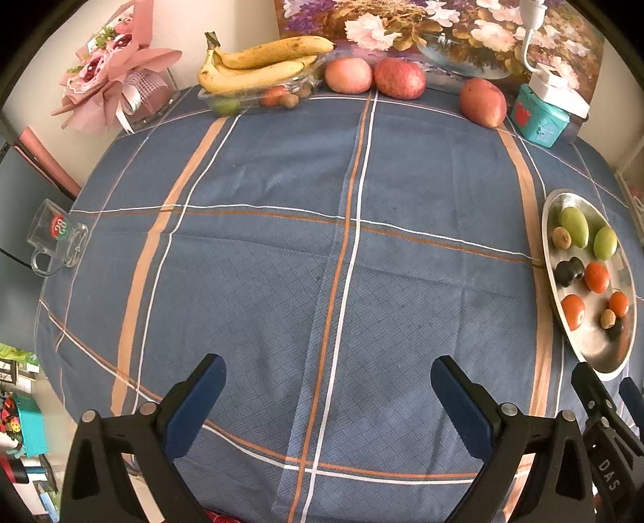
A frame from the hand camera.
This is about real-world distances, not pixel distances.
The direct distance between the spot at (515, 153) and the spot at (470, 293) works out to 22.6 cm.
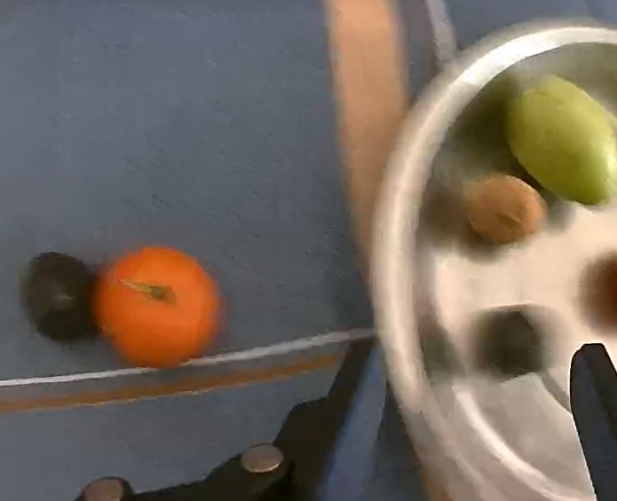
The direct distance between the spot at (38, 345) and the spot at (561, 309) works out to 18.6 cm.
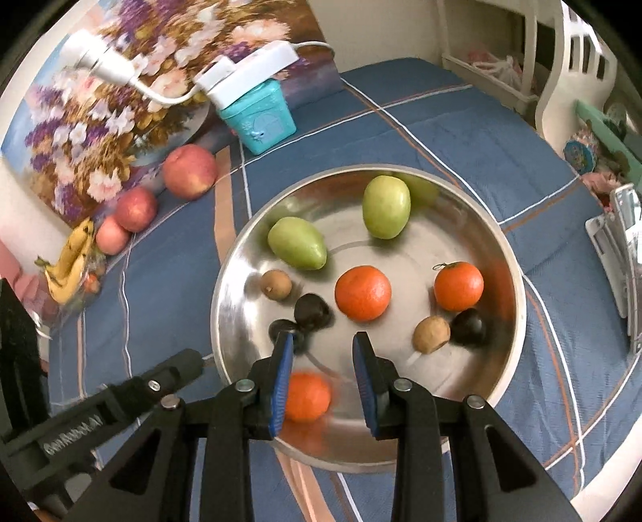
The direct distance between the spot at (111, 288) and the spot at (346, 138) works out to 41.3 cm.
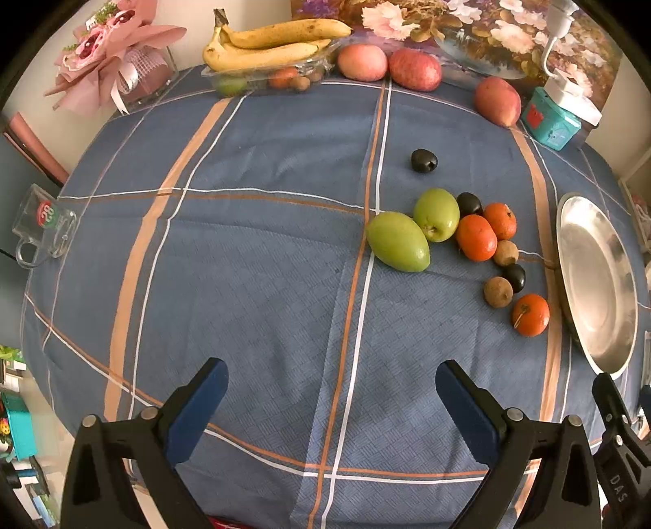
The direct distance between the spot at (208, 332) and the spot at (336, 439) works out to 12.5 cm.
